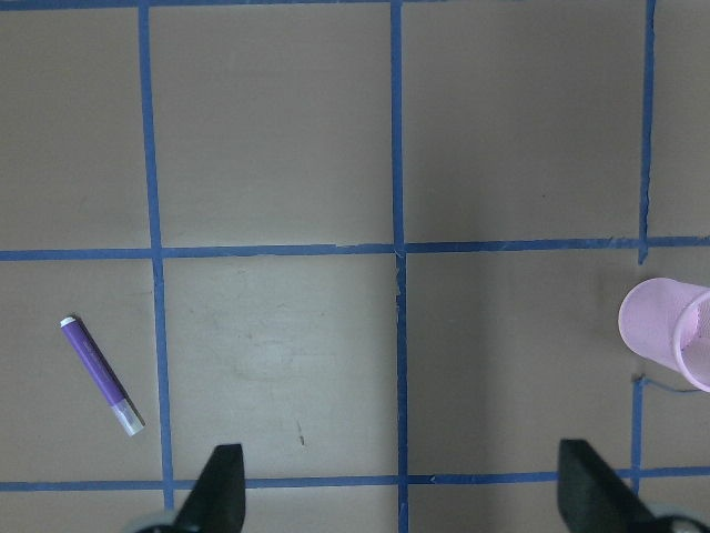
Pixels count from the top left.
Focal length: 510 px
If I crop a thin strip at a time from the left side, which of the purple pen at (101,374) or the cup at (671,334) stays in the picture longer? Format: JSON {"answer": "the cup"}
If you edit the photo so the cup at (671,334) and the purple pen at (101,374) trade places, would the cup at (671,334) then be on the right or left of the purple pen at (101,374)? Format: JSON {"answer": "left"}
